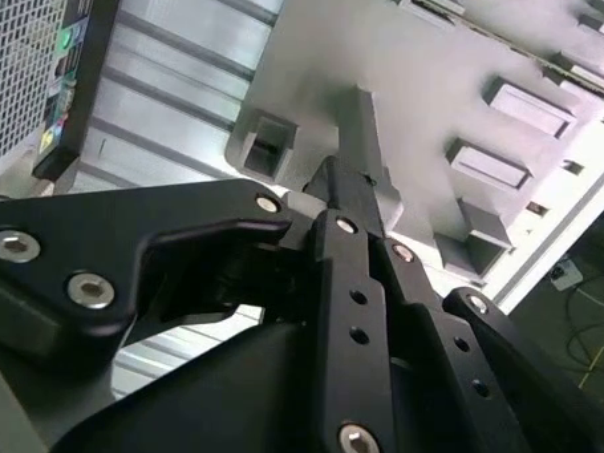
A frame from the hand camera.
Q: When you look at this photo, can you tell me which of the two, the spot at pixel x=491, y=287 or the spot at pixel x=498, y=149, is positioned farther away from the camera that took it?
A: The spot at pixel x=491, y=287
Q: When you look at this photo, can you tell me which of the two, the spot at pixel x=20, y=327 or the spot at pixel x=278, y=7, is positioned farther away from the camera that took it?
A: The spot at pixel x=278, y=7
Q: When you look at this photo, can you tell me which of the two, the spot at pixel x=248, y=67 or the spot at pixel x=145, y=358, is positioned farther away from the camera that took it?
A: The spot at pixel x=145, y=358
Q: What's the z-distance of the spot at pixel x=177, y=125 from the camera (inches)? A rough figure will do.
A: 15 in
